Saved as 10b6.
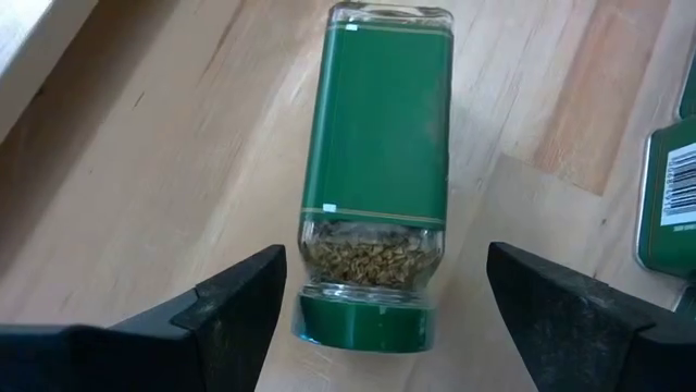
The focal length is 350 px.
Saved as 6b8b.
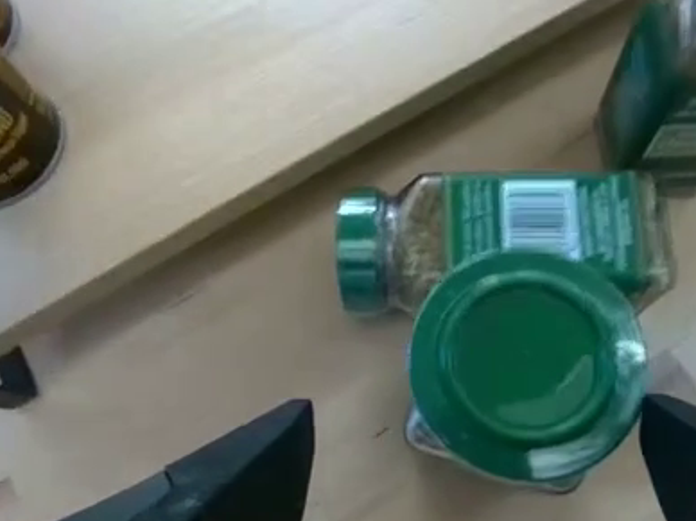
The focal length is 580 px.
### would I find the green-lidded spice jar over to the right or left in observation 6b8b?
right

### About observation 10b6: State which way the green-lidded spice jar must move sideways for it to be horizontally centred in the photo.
left

